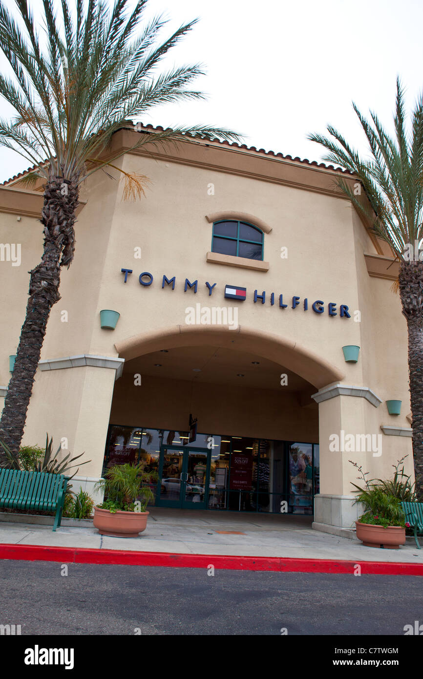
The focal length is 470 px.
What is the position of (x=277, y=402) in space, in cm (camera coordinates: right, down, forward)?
(272, 260, 1952)

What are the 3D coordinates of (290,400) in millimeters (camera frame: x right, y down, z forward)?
(3294, 2524, 19703)

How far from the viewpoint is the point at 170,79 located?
11.9m

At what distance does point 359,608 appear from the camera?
5309 mm

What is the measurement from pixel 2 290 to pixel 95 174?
4.24m

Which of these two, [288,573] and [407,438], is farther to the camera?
[407,438]

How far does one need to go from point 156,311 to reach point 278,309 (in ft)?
11.2

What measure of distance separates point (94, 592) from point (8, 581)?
975mm

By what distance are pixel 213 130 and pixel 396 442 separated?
408 inches

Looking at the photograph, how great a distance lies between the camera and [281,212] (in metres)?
14.2

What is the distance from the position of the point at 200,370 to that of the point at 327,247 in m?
6.55

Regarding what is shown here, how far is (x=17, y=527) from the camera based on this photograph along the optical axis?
877 cm

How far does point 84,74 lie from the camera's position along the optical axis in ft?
35.1

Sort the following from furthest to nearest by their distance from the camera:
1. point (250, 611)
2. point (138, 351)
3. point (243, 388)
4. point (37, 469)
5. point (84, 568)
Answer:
1. point (243, 388)
2. point (138, 351)
3. point (37, 469)
4. point (84, 568)
5. point (250, 611)

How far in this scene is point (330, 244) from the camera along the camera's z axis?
47.0 ft

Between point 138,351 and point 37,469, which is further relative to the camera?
point 138,351

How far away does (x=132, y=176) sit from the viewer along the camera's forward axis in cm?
1315

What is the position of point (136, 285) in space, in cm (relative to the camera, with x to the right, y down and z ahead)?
(-194, -139, 1220)

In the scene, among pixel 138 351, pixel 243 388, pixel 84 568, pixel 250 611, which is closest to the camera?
pixel 250 611

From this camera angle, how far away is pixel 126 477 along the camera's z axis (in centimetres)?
902

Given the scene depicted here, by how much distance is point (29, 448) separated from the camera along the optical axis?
410 inches

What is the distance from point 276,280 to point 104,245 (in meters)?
4.80

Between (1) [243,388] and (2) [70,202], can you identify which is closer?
(2) [70,202]
